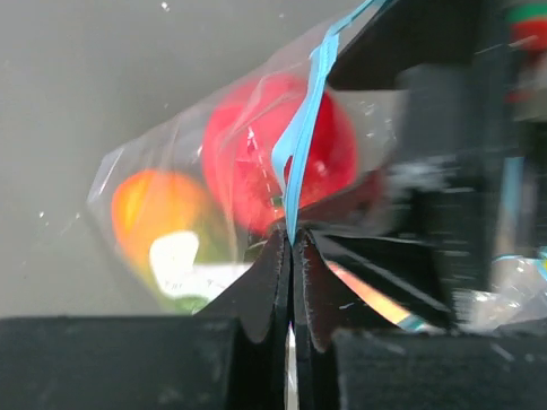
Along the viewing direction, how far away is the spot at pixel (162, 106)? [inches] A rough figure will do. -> Around 11 inches.
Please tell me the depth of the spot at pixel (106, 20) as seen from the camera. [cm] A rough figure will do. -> I'd estimate 29 centimeters.
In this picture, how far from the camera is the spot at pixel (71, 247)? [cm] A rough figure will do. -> It's 27 centimeters away.
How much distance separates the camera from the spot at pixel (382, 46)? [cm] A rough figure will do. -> About 18 centimeters.
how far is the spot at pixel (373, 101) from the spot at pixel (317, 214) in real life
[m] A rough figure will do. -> Close to 0.18 meters.
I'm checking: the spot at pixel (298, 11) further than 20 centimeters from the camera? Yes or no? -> yes
